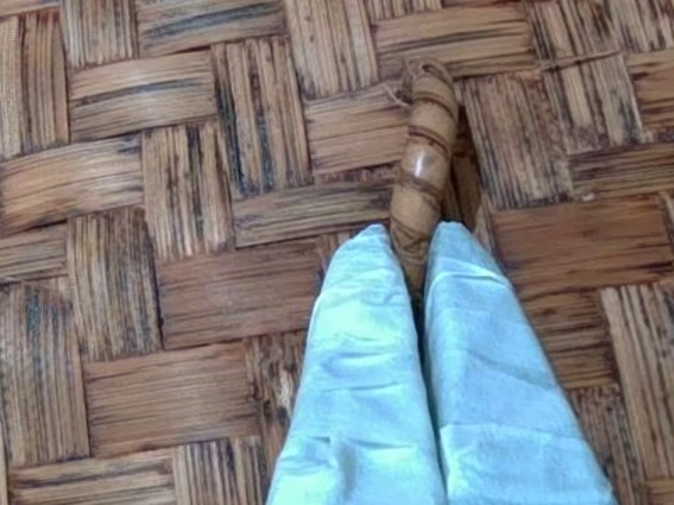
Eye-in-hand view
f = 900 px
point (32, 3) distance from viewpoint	16.0 cm
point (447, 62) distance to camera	14.6 cm
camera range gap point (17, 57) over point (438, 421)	5.3 cm
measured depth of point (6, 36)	15.8 cm
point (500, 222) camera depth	13.6 cm
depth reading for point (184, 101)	14.9 cm
